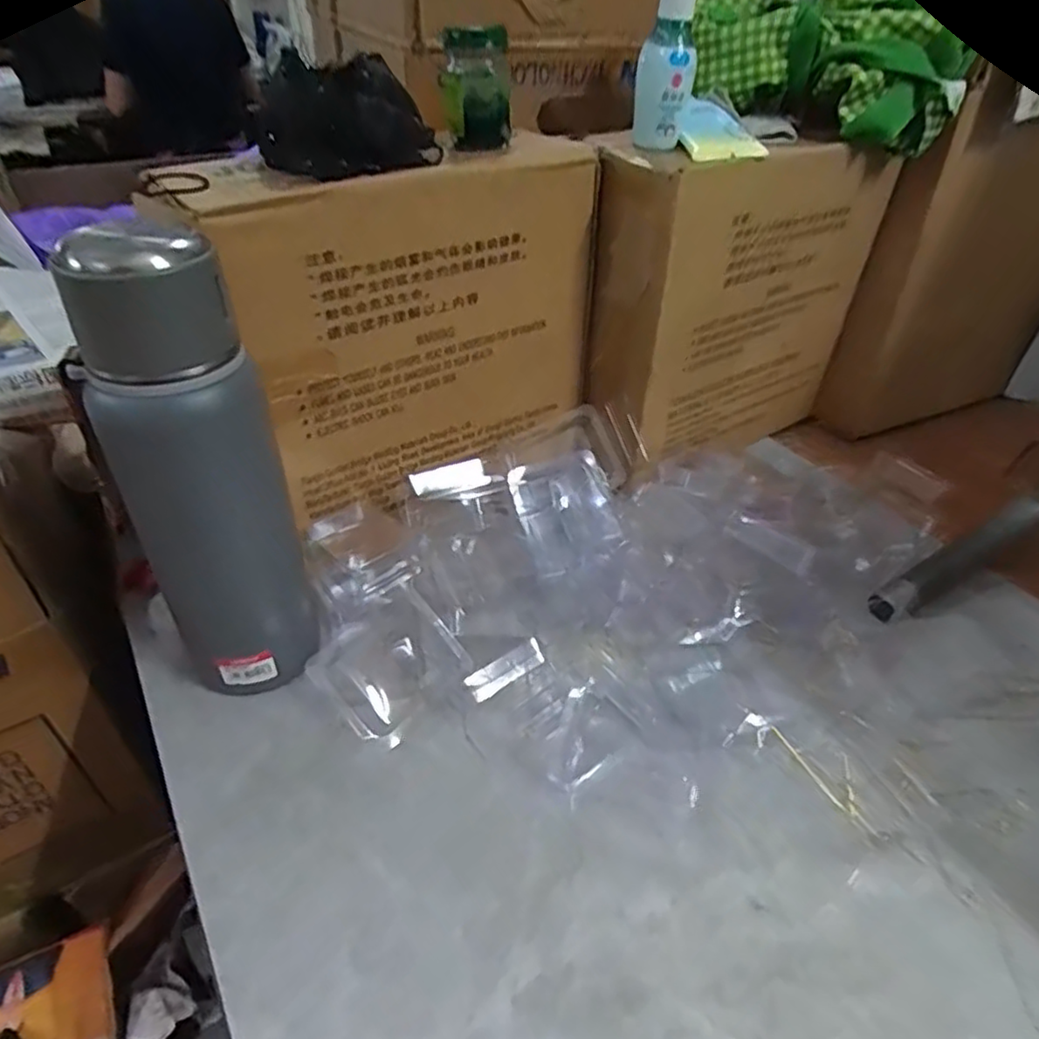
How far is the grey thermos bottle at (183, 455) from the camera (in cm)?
36.9
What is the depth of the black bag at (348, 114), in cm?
39.6
